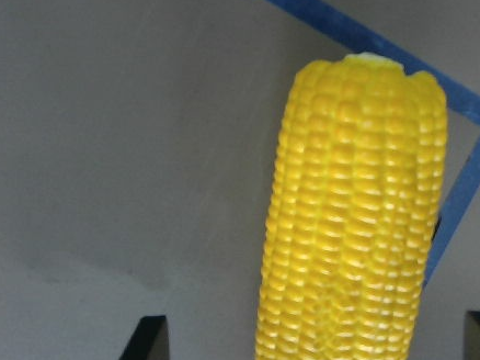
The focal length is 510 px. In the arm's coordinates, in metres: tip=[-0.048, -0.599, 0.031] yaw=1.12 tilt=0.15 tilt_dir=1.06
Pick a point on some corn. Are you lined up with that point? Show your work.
Corn: at (355, 188)
Where the gripper would land: (311, 327)
Gap right in the image ≈ 0.010 m
Gap up in the image ≈ 0.047 m
Image right, in the arm's axes = (cos(yaw), sin(yaw)) = (cos(1.12), sin(1.12)) = (0.436, 0.900)
Image up, in the arm's axes = (-sin(yaw), cos(yaw)) = (-0.900, 0.436)
Move = gap right × image right + gap up × image up = 0.010 × (0.436, 0.900) + 0.047 × (-0.900, 0.436) = (-0.038, 0.029) m
Goal = tip + move = (-0.048, -0.599) + (-0.038, 0.029) = (-0.086, -0.570) m
Length of the move = √((-0.038)² + 0.029²) = 0.048 m
Lined up (within 0.02 m)? 0.048 ≥ 0.02, so no
